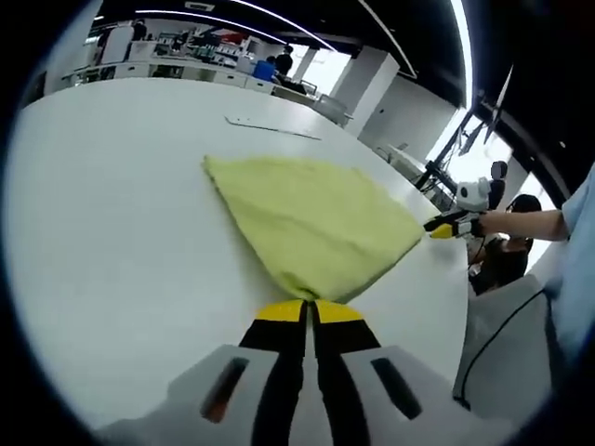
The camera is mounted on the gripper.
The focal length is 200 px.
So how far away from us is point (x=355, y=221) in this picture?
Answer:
25.6 cm.
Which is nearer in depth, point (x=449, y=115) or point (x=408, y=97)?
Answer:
Point (x=449, y=115).
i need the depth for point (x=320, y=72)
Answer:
448.4 cm.
